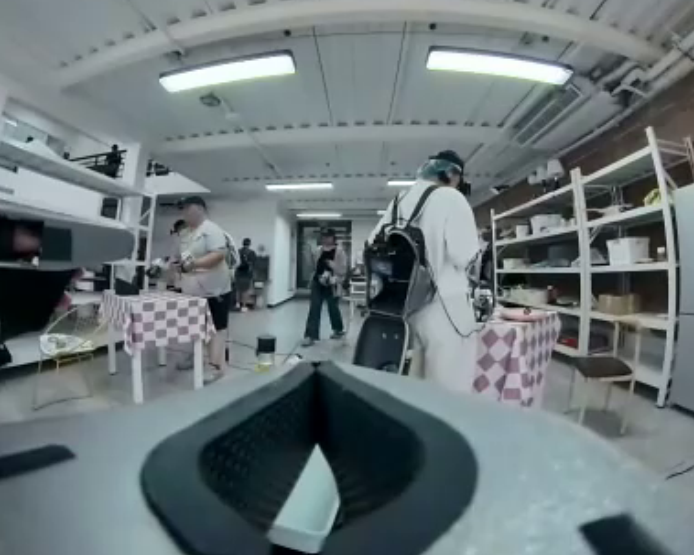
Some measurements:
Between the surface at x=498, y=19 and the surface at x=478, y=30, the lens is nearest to the surface at x=498, y=19.
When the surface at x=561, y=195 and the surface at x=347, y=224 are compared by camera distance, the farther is the surface at x=347, y=224.
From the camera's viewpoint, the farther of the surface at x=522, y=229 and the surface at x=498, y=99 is the surface at x=522, y=229.
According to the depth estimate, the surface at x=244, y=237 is 18.2 feet from the camera.
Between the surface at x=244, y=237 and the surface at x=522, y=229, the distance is 16.8 feet.
